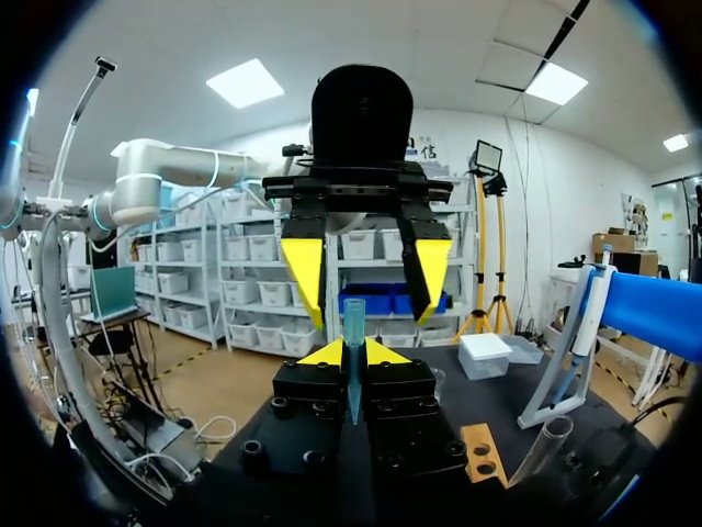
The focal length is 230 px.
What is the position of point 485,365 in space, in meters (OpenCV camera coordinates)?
(0.286, 0.238, 0.413)

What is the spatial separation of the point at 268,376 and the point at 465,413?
5.936ft

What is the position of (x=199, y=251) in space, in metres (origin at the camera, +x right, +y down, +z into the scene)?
(-1.711, -0.058, 2.114)

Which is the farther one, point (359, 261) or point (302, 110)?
point (302, 110)

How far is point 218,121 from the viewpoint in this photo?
2.080 m

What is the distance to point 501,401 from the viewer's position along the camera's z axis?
320 millimetres

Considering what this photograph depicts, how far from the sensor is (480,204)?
154.8 cm

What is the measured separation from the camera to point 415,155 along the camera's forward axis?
2.209 metres

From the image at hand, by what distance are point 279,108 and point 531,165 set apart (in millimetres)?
2967

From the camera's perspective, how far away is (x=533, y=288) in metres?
2.022

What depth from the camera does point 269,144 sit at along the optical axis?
2471mm

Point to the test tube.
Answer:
(353, 321)

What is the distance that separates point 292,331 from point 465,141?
2625 millimetres

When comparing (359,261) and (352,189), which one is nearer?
(352,189)

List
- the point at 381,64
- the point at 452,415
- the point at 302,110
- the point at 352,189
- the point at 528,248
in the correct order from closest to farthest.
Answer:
1. the point at 352,189
2. the point at 452,415
3. the point at 381,64
4. the point at 528,248
5. the point at 302,110

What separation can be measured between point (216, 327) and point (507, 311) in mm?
3017

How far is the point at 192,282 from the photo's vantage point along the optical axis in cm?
268.0

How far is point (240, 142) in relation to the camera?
8.350 feet
